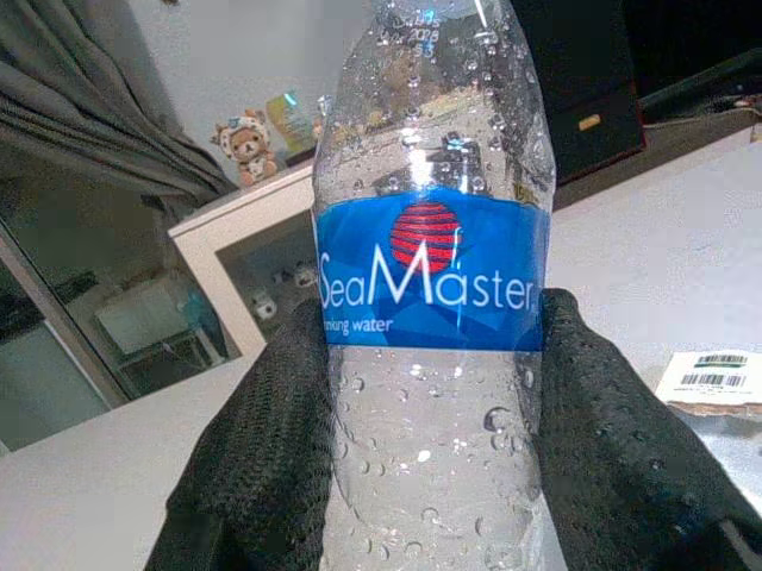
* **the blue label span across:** 2.6 centimeters
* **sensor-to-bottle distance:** 8.1 centimeters
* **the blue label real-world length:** 4.1 centimeters
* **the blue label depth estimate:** 7.7 centimeters
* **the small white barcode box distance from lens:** 27.4 centimeters
